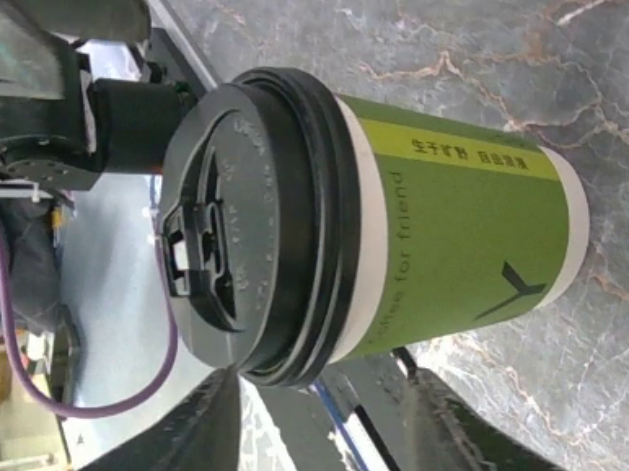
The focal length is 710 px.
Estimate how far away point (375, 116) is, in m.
0.184
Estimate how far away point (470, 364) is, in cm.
28.5
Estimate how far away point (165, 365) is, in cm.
56.4
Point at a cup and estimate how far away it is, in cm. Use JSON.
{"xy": [373, 225], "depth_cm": 17.1}
